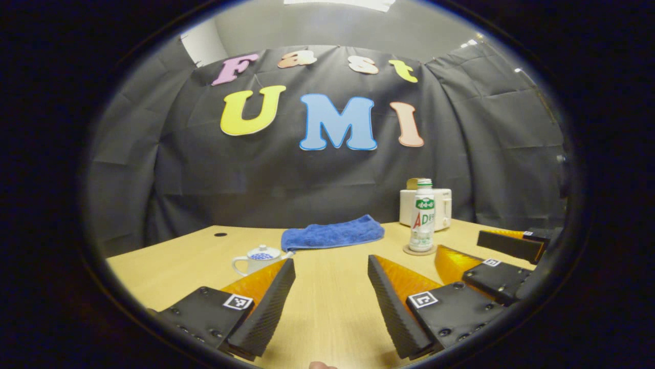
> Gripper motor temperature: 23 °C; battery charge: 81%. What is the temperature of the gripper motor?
The gripper motor is at 23 °C.
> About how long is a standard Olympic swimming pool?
A standard Olympic swimming pool is 50 metres long.
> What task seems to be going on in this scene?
A gripper seems to be getting ready to handle items on a tabletop.
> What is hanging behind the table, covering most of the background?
It is a black cloth backdrop.
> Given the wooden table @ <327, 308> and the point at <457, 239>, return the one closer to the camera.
the wooden table @ <327, 308>
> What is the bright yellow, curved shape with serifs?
A letter U
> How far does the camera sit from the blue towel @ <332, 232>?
about 0.551 m
